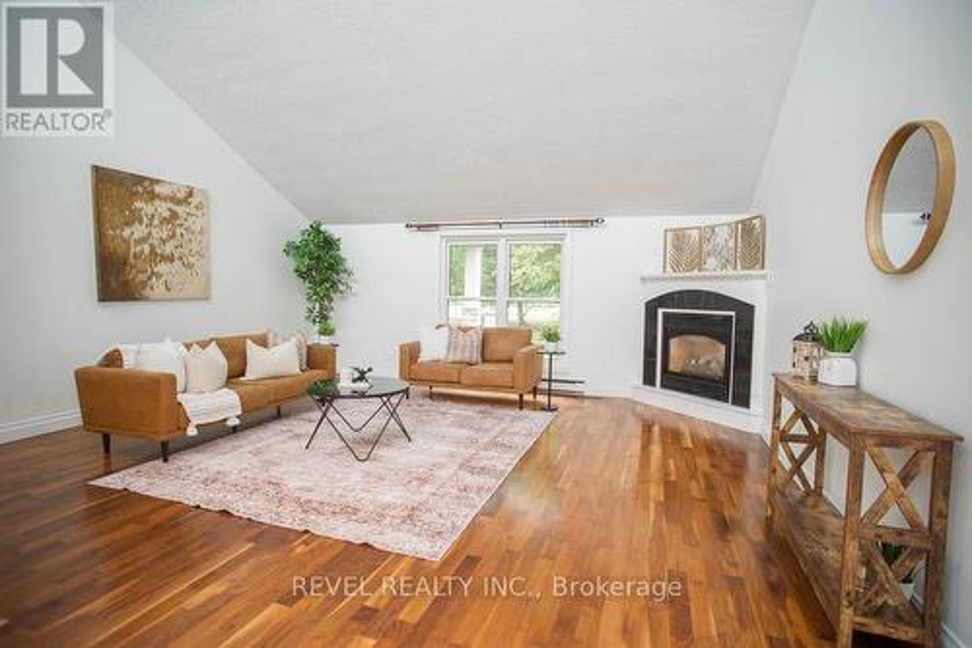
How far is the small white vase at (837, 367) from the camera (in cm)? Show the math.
Endpoints: (817, 369), (858, 369)
True size ≈ 20.1 cm
Apparent size = 858 - 817 = 41 px
Focal length ≈ 490 px
Distance from the camera = focal length × true size / apparent size = 490 × 20.1 / 41 = 240.2 cm
